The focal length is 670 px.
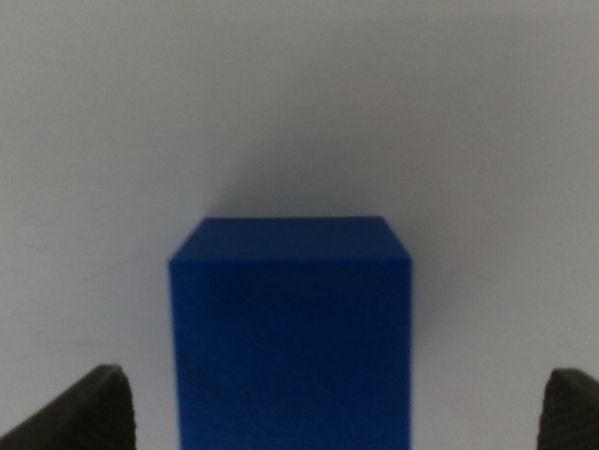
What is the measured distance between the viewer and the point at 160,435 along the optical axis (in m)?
0.199

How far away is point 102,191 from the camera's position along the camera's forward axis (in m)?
0.184

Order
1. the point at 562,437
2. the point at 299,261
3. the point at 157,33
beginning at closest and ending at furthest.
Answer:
1. the point at 562,437
2. the point at 299,261
3. the point at 157,33

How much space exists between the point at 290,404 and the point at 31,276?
0.090m

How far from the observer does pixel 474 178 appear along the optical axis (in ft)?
0.604

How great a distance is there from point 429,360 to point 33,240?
117mm

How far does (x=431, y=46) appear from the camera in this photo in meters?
0.178

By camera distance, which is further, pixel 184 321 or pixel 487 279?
pixel 487 279

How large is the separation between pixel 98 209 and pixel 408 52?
0.309 feet

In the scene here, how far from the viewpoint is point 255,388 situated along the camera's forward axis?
0.466 feet

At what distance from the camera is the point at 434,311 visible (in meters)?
0.190

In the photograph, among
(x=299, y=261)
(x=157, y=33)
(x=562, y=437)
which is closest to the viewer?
(x=562, y=437)

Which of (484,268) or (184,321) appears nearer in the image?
(184,321)

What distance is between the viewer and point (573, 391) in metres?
0.106

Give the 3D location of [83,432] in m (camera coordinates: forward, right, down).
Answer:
(0.094, -0.030, 0.029)

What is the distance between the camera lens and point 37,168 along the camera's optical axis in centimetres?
18.3

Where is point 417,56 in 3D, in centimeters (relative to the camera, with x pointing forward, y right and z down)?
(17.8, 3.1, -4.4)

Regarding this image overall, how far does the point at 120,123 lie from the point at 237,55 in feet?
0.119

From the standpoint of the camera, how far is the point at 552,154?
0.602ft

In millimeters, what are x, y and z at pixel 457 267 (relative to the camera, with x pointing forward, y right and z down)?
(188, 45, 12)

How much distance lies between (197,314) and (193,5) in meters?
0.083

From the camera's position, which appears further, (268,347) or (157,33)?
(157,33)

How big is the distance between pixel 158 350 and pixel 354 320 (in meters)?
0.076
